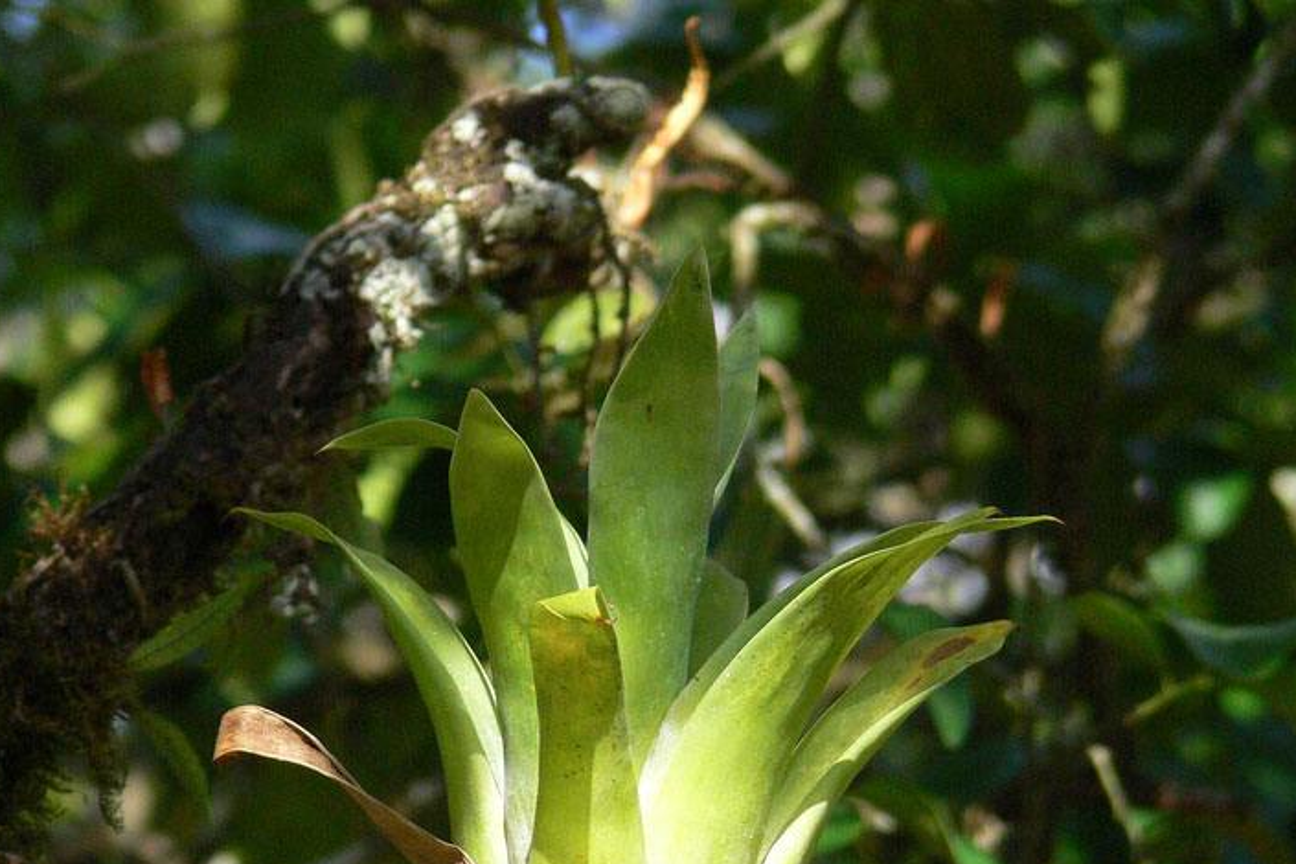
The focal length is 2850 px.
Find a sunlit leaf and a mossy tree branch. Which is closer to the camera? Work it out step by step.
Sunlit leaf: pixel (666, 484), depth: about 98.3 cm
Mossy tree branch: pixel (170, 554), depth: about 108.2 cm
Compare the depths: 98.3 < 108.2
Closer: sunlit leaf
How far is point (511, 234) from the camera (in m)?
1.147
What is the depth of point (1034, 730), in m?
1.543
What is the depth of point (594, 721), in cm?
90.3
